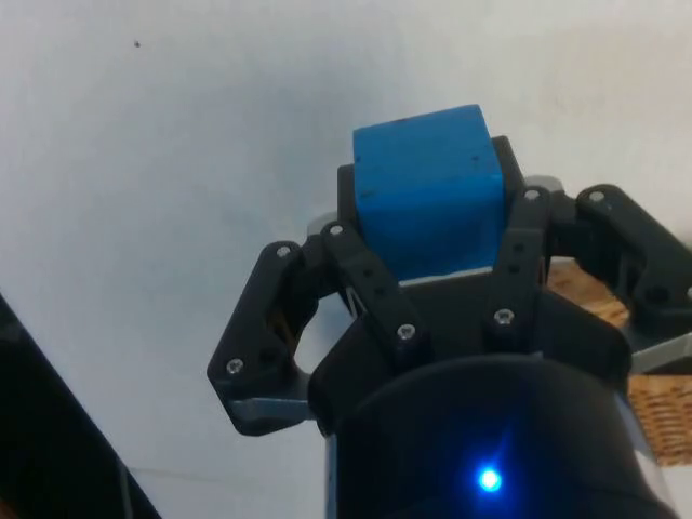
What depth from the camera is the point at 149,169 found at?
40.4 centimetres

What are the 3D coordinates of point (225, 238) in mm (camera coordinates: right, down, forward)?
(-82, -22, 439)

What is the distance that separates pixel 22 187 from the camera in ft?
1.363

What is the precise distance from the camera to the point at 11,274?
46.5cm

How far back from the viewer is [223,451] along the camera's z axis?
0.606 metres

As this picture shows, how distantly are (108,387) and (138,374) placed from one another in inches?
1.33

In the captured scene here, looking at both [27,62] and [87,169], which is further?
[87,169]

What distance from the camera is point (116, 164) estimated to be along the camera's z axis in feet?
1.320

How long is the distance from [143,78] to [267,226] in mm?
118

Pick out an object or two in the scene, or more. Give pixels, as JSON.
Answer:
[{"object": "blue cube", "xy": [429, 189]}]

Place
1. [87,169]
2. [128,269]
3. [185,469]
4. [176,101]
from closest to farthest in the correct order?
[176,101] < [87,169] < [128,269] < [185,469]

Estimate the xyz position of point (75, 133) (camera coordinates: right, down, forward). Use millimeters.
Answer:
(-160, -81, 389)

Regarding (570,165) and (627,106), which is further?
(570,165)

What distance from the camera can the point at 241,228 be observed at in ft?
1.422

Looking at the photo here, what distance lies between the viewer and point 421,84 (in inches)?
14.32

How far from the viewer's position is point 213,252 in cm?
44.7

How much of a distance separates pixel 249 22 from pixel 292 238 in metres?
0.144

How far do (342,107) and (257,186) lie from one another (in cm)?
7.6
